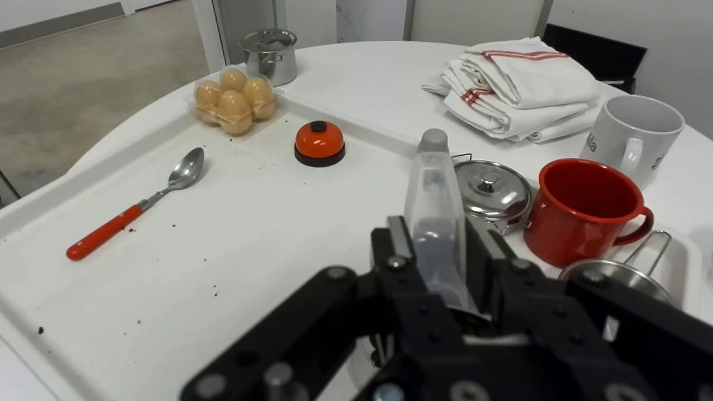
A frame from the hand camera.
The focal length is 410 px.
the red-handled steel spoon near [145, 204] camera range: 48.6 centimetres
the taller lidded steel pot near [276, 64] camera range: 68.7 centimetres
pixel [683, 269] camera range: 40.1 centimetres
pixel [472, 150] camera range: 57.5 centimetres
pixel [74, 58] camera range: 264.1 centimetres
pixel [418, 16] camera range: 113.9 centimetres
